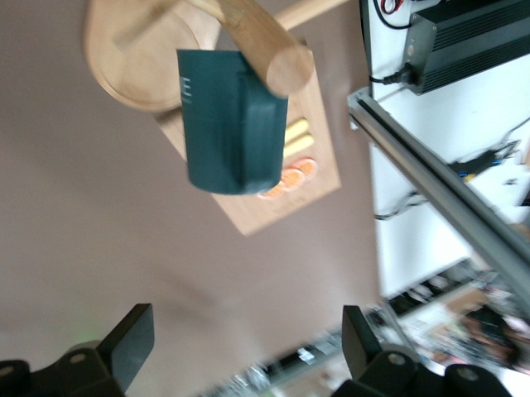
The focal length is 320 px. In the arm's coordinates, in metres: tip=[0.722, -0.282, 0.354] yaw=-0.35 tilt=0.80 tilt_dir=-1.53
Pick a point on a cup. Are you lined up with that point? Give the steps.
Cup: at (228, 124)
Spot straight below the gripper: (151, 61)
Error right in the image ≈ 0.024 m
Error up in the image ≈ 0.059 m (measured parallel to the ground, though from here the point appears below the landing spot)
Image right, in the arm's axes = (cos(yaw), sin(yaw)) = (cos(-0.35), sin(-0.35)) = (0.939, -0.343)
Image up, in the arm's axes = (-sin(yaw), cos(yaw)) = (0.343, 0.939)
Move = error right · image right + error up · image up = 0.024 · (0.939, -0.343) + 0.059 · (0.343, 0.939) = (0.043, 0.047) m
New position = tip + move = (0.722, -0.282) + (0.043, 0.047) = (0.765, -0.235) m
Distance to move = √(0.043² + 0.047²) = 0.064 m
Lined up (within 0.02 m)? 0.064 ≥ 0.02, so no
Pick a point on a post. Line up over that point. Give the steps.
Post: at (269, 50)
Spot straight below the gripper: (151, 61)
Error right in the image ≈ 0.041 m
Error up in the image ≈ 0.106 m
Image right, in the arm's axes = (cos(yaw), sin(yaw)) = (cos(-0.35), sin(-0.35)) = (0.939, -0.343)
Image up, in the arm's axes = (-sin(yaw), cos(yaw)) = (0.343, 0.939)
Move = error right · image right + error up · image up = 0.041 · (0.939, -0.343) + 0.106 · (0.343, 0.939) = (0.075, 0.085) m
New position = tip + move = (0.722, -0.282) + (0.075, 0.085) = (0.797, -0.197) m
Distance to move = √(0.075² + 0.085²) = 0.113 m
Already lined up (within 0.02 m)? 0.113 ≥ 0.02, so no
